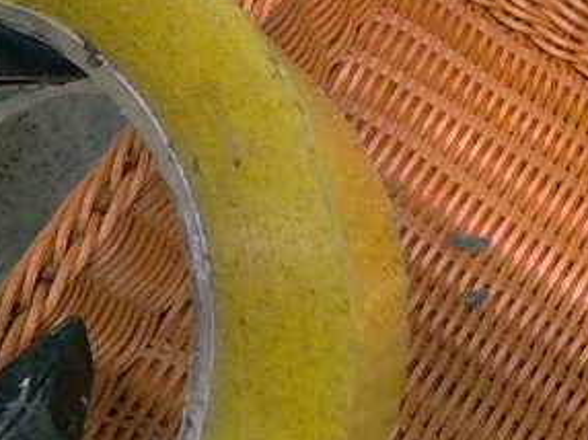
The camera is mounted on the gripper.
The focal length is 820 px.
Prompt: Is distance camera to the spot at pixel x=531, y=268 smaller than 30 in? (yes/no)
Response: Yes.

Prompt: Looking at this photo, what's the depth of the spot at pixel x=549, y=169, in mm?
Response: About 307 mm.

